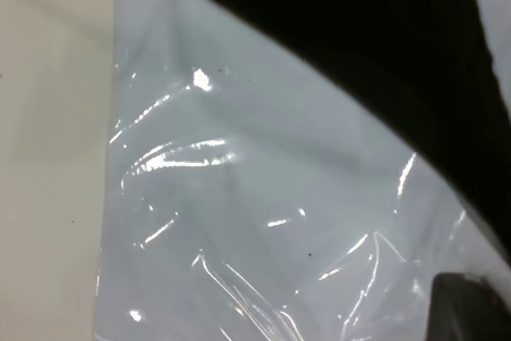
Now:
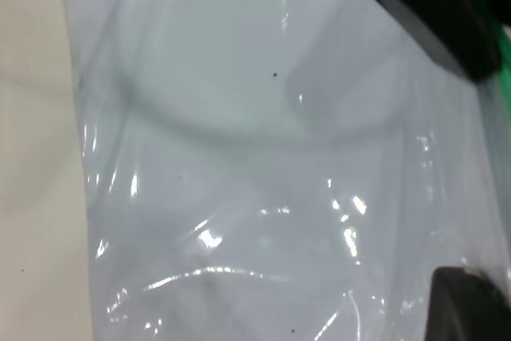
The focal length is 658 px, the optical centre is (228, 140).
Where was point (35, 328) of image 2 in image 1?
[91, 301]
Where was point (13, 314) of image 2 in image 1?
[67, 282]
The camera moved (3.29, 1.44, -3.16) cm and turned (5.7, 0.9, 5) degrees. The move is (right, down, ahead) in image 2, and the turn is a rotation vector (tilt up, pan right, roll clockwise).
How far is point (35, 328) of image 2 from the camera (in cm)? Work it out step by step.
Match in image 1: (91, 301)
Lens distortion: small
With the camera's turn undone = (91, 301) rotated by (-5.7, -0.9, -5) degrees = (94, 385)
Parallax in x = 94 - 35 = 59 px
Pixels from centre = 94 - 228 = -134 px
Depth = (focal length × move right - pixels from centre × move ahead) / parallax = (658 × 3.29 - (-134) × (-3.16)) / 59 = (2164.82 - 423.44) / 59 = 1741.38 / 59 = 29.5 cm
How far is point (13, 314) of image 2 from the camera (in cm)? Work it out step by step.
Match in image 1: (67, 282)
Lens distortion: small
With the camera's turn undone = (67, 282) rotated by (-5.7, -0.9, -5) degrees = (68, 367)
Parallax in x = 68 - 13 = 55 px
Pixels from centre = 68 - 228 = -160 px
Depth = (focal length × move right - pixels from centre × move ahead) / parallax = (658 × 3.29 - (-160) × (-3.16)) / 55 = (2164.82 - 505.6) / 55 = 1659.22 / 55 = 30.2 cm
